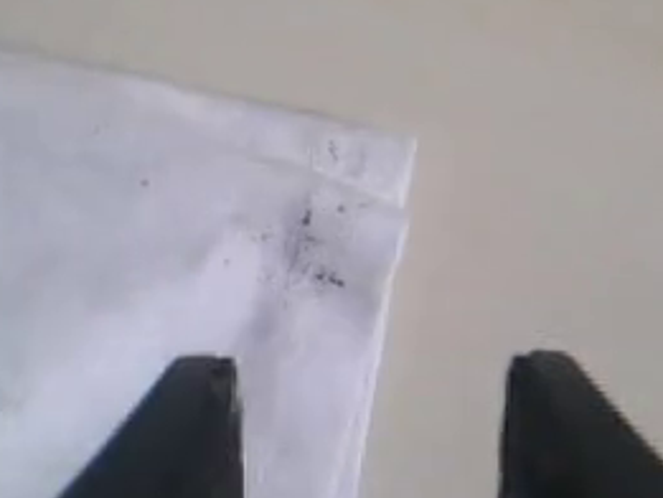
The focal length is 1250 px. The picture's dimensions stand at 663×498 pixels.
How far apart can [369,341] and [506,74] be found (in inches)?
2.66

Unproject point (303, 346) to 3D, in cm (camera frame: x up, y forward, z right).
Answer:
(-1.9, 25.0, -0.5)

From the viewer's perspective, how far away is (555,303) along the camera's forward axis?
10.15 inches

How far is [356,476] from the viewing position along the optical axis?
0.798ft

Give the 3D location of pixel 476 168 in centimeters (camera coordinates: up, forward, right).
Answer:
(1.7, 26.5, 3.1)

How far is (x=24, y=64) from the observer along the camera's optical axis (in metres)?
0.26

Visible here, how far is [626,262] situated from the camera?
0.26 metres

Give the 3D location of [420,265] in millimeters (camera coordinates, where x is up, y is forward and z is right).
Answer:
(-3, 257, 18)

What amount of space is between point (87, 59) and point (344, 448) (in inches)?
3.79

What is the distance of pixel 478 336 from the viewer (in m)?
0.25

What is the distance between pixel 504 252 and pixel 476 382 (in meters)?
0.03

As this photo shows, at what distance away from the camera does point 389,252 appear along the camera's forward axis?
0.26 meters

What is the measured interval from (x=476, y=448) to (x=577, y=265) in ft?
0.14

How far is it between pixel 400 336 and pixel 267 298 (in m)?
0.03

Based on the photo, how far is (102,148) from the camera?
0.26m

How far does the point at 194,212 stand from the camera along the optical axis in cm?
25.6

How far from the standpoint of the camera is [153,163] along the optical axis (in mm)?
258

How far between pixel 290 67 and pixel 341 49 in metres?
0.01
